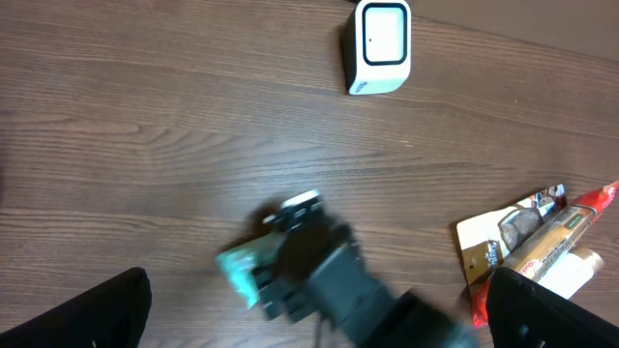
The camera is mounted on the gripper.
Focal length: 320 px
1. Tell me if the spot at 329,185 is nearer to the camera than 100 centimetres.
Yes.
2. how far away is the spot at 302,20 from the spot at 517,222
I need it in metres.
0.492 metres.
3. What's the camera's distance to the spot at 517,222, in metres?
0.527 metres.
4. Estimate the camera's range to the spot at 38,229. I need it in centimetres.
39.2 centimetres.
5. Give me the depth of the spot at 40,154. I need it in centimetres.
40.1 centimetres.
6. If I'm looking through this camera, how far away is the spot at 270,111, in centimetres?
47.9 centimetres.
